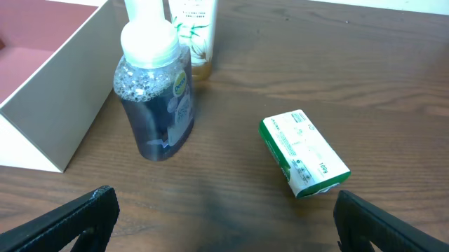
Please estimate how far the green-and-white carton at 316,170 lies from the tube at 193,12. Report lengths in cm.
20.9 centimetres or so.
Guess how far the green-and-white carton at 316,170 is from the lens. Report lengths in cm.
The green-and-white carton at 316,170 sits about 21.4 centimetres away.
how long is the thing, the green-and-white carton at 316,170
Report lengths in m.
It's about 0.090 metres long.
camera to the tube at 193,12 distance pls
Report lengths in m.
Around 0.251 metres.
